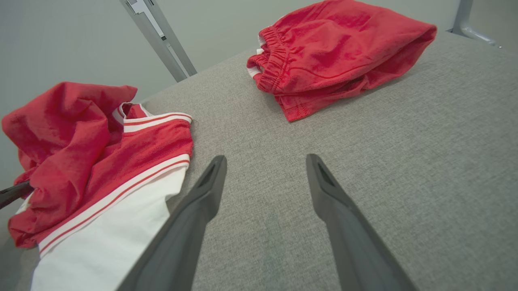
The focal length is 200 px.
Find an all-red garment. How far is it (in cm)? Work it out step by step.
Location: (342, 45)
Edges: (256, 82), (409, 18)
Apparent size = sqrt((409 - 256)**2 + (82 - 18)**2) = 166 px
Real size ~ 14.8 cm
Depth = focal length * real size / apparent size = 200 * 14.8 / 166 = 17.8 cm
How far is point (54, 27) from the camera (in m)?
0.496
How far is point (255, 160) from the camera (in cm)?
17.9
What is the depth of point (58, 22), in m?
0.492
